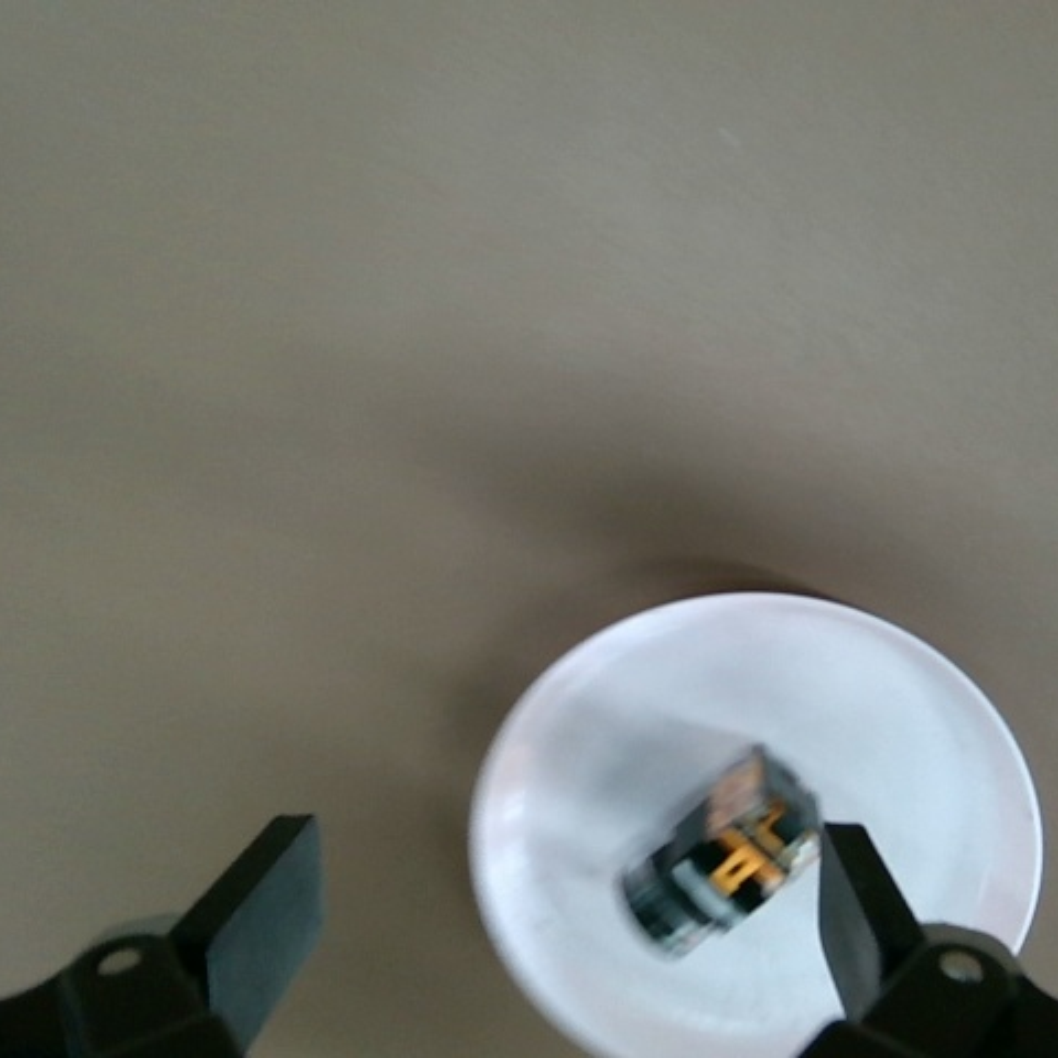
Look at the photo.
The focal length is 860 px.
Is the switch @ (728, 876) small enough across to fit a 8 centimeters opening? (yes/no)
yes
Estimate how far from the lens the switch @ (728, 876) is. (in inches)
The switch @ (728, 876) is at a depth of 10.4 inches.
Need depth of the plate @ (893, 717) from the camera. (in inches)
In this image, the depth of the plate @ (893, 717) is roughly 10.9 inches.
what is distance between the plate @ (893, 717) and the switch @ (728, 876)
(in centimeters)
The vector from the plate @ (893, 717) to the switch @ (728, 876) has a length of 7.3 centimeters.
